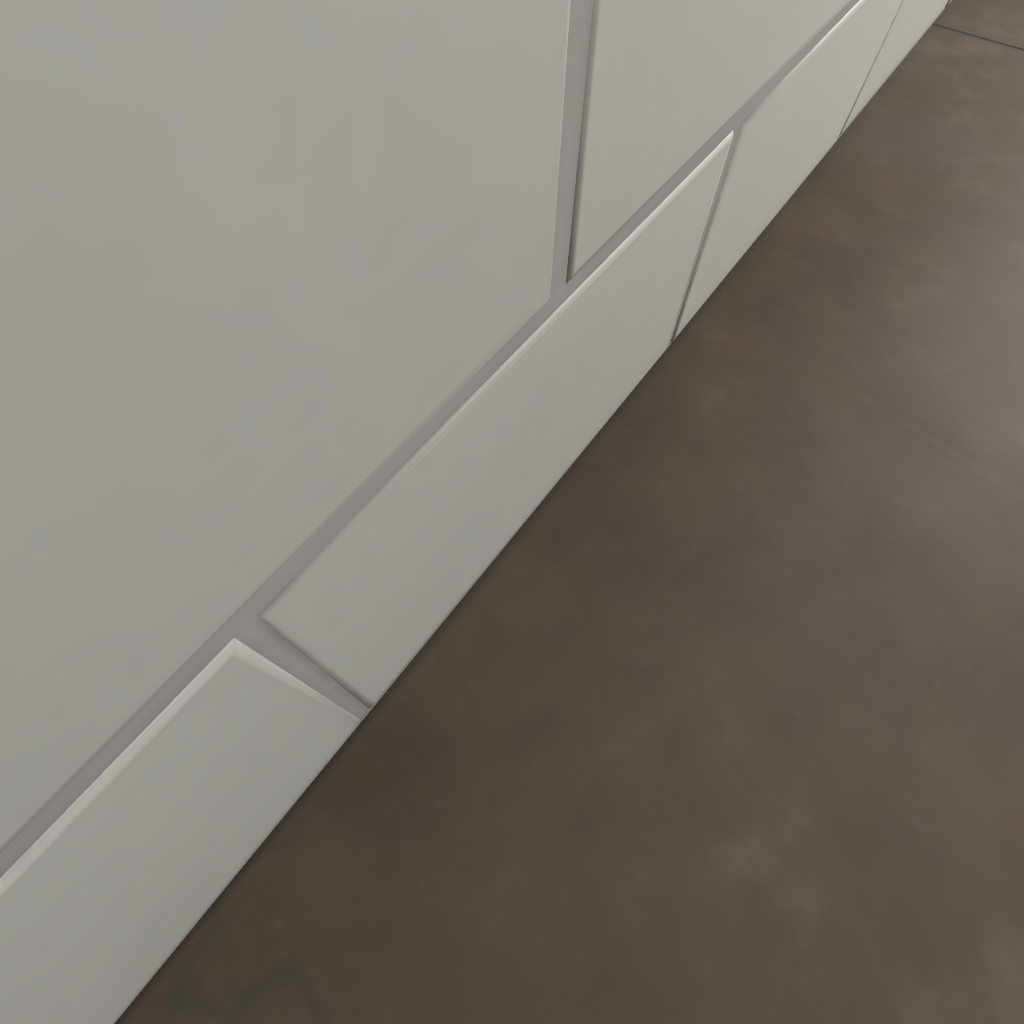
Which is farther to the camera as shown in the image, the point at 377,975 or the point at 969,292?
the point at 969,292

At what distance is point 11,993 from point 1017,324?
3.016ft

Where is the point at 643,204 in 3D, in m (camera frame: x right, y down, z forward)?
(0.077, -0.180, 0.343)

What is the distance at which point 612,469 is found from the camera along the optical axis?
1.755 feet

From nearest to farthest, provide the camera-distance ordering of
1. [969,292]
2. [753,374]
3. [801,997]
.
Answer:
1. [801,997]
2. [753,374]
3. [969,292]

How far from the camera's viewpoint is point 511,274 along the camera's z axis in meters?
0.262

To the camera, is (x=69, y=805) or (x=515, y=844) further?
(x=515, y=844)

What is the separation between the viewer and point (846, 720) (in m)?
0.431

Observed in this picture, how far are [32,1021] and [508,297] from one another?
39.3 centimetres

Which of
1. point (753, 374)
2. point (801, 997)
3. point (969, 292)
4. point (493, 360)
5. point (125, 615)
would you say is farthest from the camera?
point (969, 292)

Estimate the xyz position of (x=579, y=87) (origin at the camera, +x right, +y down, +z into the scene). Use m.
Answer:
(0.027, -0.167, 0.230)

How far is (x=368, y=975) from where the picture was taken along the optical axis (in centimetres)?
36.1

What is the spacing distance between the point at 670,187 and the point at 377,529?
0.926ft

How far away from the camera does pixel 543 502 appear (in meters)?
0.519

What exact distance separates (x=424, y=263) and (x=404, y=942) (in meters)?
0.396

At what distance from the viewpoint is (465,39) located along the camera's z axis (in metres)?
0.169

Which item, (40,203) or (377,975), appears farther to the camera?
(377,975)

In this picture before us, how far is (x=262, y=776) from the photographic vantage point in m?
0.330

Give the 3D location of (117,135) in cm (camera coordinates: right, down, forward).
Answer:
(-7.5, -7.2, 11.2)

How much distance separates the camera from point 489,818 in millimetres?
401

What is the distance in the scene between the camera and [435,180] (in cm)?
19.0

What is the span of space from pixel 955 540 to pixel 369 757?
511 millimetres

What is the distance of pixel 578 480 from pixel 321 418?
0.347 metres
